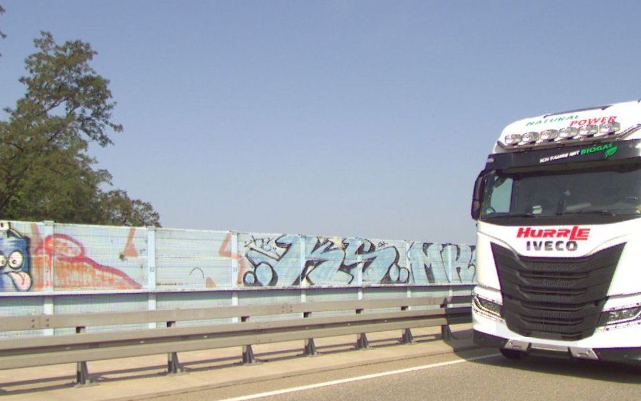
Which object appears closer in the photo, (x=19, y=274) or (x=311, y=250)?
(x=19, y=274)

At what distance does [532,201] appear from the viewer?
37.9 ft

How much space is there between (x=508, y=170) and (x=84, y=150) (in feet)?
71.6

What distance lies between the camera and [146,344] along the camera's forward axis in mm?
7537

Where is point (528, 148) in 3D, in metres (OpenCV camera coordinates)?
(3.00, -0.70, 10.54)

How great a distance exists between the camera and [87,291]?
33.7 ft

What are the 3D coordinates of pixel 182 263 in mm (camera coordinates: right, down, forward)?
(-2541, 1111, 11918)

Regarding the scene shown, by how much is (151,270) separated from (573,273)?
6594 mm

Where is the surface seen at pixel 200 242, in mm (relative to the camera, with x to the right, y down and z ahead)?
(-2269, 751, 12263)

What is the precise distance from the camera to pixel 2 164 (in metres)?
28.4

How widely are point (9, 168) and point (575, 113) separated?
26999 millimetres

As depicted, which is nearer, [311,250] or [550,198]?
[550,198]

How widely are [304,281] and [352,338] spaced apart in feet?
6.99

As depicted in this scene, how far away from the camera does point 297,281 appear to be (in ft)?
46.7

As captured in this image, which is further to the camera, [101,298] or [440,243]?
[440,243]

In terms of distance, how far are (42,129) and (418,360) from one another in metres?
23.4

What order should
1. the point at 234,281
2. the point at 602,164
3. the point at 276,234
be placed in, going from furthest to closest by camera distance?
the point at 276,234, the point at 234,281, the point at 602,164

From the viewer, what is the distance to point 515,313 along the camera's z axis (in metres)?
9.93

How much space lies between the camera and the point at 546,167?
10518mm

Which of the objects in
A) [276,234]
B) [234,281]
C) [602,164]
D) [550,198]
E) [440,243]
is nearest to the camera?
[602,164]

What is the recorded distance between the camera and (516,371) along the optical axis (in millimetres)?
9594

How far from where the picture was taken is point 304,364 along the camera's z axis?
9.12m

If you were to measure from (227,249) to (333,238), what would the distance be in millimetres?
3244
